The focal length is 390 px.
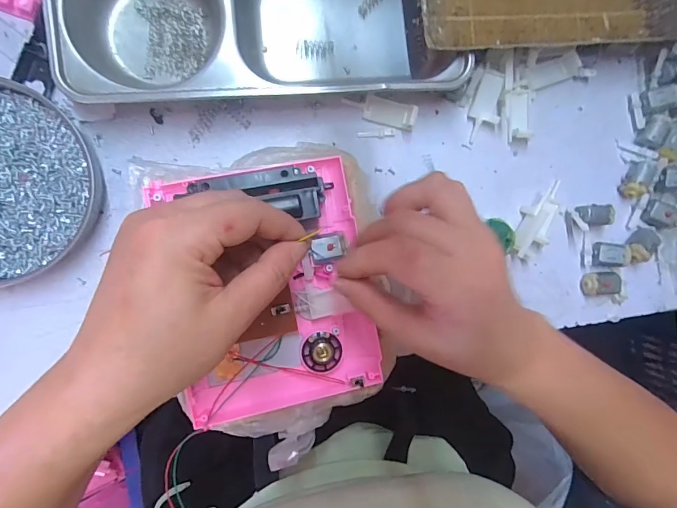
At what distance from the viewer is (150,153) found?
0.299m

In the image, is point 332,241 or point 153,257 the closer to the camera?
point 153,257

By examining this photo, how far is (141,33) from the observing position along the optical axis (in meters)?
0.291

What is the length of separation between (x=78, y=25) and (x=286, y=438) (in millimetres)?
322

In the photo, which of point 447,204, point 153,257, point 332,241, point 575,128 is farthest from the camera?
point 575,128

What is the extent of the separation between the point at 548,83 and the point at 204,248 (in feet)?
1.006

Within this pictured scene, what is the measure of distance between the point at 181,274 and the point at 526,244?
26.0cm

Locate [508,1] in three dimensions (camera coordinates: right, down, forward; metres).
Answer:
(0.120, -0.178, 0.275)

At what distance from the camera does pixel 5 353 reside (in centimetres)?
30.0

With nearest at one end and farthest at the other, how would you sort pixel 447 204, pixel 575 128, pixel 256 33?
pixel 447 204
pixel 256 33
pixel 575 128

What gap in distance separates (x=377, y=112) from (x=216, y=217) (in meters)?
0.182

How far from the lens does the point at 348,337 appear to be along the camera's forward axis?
0.285 m

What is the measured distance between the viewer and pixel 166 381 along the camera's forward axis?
17.4cm

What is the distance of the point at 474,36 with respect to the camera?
272 mm

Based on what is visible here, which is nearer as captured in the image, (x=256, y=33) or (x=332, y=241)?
(x=332, y=241)

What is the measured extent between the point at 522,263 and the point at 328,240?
0.177 meters

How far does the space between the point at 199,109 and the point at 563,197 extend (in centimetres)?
30.1

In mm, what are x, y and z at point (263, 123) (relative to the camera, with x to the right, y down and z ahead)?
(-57, -101, 305)

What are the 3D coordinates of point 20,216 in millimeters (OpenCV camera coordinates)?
(-224, -27, 284)

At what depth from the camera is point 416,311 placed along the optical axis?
213mm

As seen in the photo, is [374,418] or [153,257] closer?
[153,257]

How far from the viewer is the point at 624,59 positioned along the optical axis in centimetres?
33.0

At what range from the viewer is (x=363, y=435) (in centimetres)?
36.0
